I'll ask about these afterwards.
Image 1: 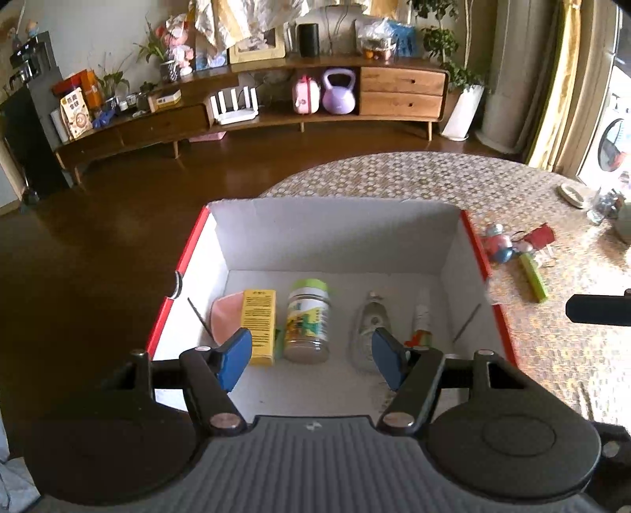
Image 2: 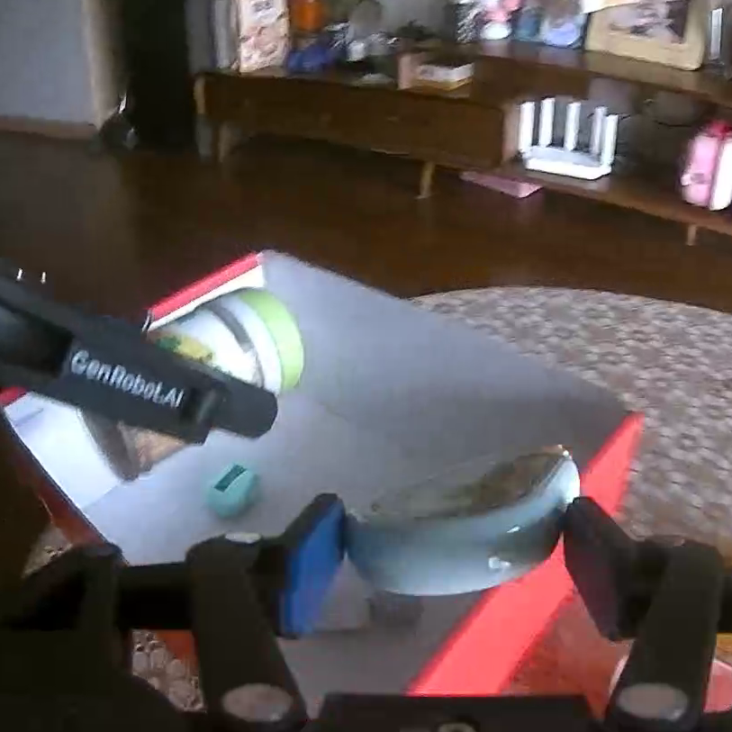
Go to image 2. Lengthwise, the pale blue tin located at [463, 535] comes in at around 5 centimetres.
